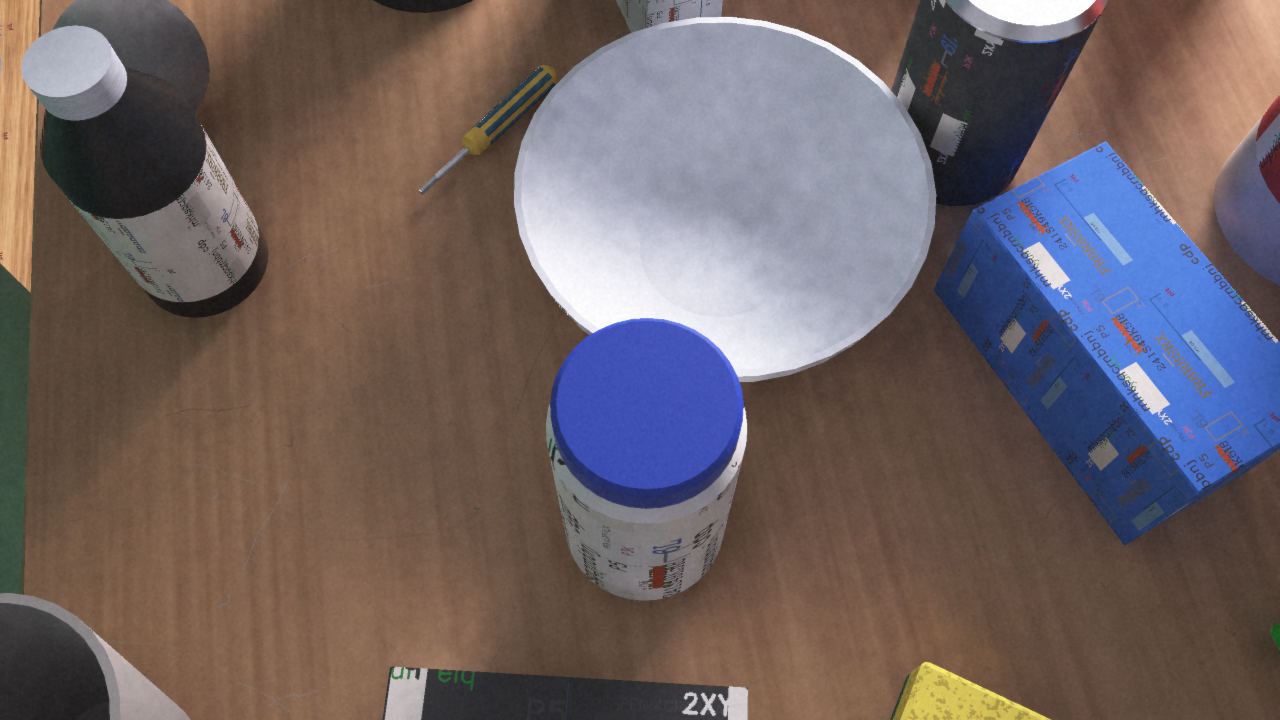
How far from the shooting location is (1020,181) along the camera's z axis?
0.541 meters

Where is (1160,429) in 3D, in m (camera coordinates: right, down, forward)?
(0.186, 0.025, 0.417)

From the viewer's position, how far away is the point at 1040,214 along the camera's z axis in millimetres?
454

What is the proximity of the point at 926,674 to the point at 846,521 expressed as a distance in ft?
0.241

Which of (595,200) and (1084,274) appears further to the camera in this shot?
(595,200)

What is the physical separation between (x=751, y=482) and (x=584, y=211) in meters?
0.140

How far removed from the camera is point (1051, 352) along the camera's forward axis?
17.78 inches

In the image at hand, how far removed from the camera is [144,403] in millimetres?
494

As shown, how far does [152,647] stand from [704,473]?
24.7 cm

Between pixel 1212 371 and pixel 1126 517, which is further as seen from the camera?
pixel 1126 517

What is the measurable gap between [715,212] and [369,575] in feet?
0.713

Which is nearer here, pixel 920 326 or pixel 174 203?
pixel 174 203

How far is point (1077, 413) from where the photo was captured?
0.455 meters

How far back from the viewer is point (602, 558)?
0.411 metres

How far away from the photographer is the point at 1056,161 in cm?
54.5

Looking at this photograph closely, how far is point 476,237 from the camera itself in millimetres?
528

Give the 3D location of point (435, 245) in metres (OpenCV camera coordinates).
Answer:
(-0.092, -0.051, 0.526)
